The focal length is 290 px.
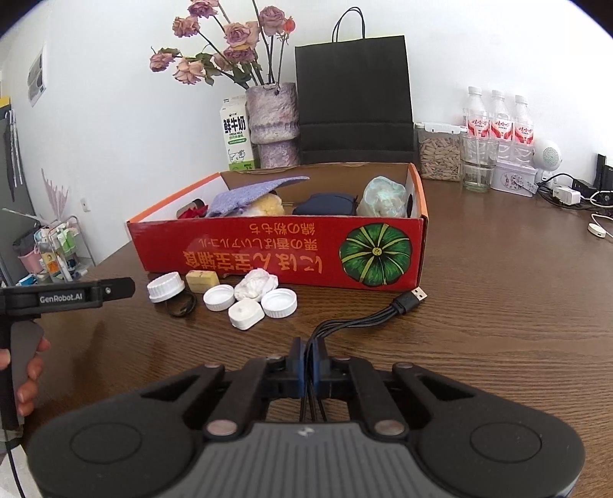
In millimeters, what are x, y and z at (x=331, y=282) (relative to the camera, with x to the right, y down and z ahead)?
(22, 5, 254)

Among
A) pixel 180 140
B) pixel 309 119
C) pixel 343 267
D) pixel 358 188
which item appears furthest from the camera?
pixel 180 140

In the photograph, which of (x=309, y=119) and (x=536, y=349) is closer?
(x=536, y=349)

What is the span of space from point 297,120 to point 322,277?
0.525 m

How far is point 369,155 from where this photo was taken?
1.869ft

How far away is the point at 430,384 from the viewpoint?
0.076 m

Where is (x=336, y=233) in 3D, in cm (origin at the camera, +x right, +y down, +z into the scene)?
(2.3, -3.5, 22.3)

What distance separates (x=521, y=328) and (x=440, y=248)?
0.144m

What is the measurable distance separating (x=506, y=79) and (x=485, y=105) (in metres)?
0.110

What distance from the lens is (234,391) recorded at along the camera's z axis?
0.072 metres

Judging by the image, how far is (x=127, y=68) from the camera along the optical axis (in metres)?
0.706

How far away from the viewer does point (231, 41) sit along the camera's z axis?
16.62 inches

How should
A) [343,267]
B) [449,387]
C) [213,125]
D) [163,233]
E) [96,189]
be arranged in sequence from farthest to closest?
[96,189], [213,125], [163,233], [343,267], [449,387]

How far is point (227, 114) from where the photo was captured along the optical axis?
0.632 meters

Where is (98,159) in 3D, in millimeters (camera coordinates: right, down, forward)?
(-989, -554, 998)

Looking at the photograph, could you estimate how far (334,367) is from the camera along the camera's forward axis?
9.8cm

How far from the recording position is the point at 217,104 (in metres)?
0.720

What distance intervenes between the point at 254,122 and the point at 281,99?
0.087 metres

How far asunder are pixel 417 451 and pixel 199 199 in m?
0.443

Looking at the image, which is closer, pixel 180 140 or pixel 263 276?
pixel 263 276

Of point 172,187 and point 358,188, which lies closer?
point 358,188

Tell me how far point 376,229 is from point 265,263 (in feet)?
0.351

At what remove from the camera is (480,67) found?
44.1cm
